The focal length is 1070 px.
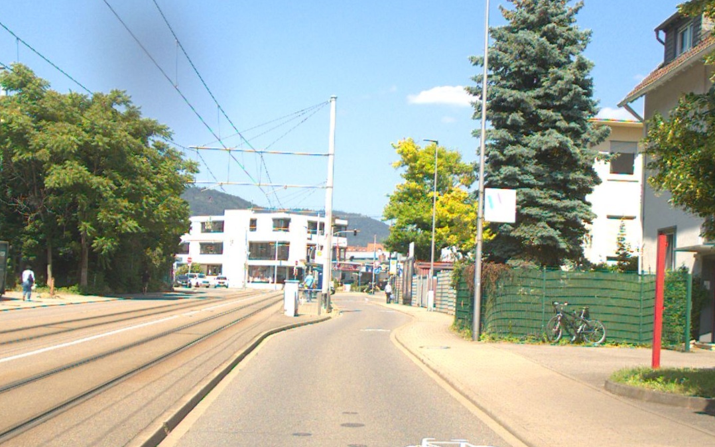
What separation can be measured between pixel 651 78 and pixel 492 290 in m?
9.83

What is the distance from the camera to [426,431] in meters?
11.1

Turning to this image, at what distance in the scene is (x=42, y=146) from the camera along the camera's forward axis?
6161 centimetres

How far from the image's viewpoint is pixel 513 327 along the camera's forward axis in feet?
90.2

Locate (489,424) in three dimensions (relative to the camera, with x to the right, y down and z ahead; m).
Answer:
(1.46, 2.13, 11.86)

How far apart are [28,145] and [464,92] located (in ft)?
117

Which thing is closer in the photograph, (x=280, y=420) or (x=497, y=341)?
(x=280, y=420)

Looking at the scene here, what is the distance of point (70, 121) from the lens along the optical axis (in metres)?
63.3

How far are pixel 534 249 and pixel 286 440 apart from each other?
25.9 m

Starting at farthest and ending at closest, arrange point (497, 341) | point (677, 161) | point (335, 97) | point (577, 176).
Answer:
point (335, 97) → point (577, 176) → point (497, 341) → point (677, 161)

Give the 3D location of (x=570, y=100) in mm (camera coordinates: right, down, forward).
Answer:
(6919, -3796, 35024)

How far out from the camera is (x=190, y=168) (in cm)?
6666

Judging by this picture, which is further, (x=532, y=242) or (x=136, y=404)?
(x=532, y=242)

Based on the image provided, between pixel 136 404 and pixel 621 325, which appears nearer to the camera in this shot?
pixel 136 404

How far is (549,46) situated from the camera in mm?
34813

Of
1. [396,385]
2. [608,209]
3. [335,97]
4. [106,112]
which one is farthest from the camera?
[106,112]

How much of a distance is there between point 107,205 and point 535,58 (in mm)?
33459

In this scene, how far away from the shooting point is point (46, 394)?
40.3ft

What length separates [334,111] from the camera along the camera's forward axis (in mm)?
53234

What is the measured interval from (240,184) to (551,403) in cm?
4067

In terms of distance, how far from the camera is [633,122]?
40.3 metres

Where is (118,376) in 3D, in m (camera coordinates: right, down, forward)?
(-3.33, 2.03, 14.81)

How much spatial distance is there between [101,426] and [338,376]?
7692 mm
